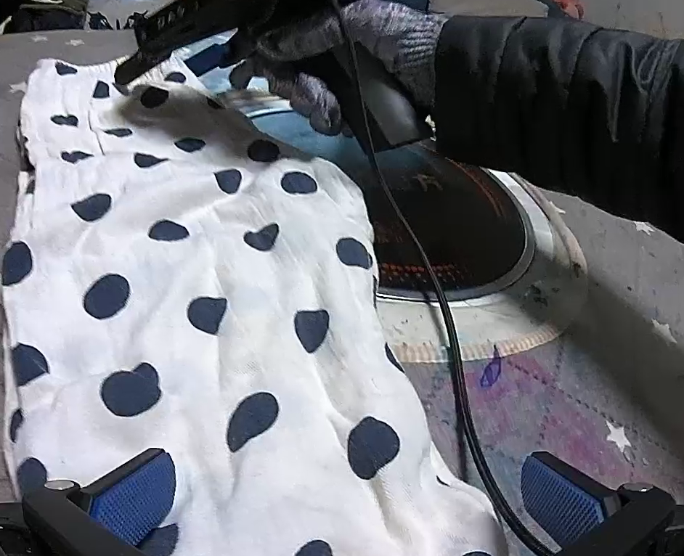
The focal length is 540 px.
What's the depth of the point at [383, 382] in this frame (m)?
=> 0.209 meters
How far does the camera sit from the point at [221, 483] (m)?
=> 0.163 meters
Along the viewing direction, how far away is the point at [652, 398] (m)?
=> 0.263 meters
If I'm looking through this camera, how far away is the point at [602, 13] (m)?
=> 2.283 meters
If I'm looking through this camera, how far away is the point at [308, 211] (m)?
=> 0.292 meters
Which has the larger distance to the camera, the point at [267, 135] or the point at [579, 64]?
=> The point at [267, 135]
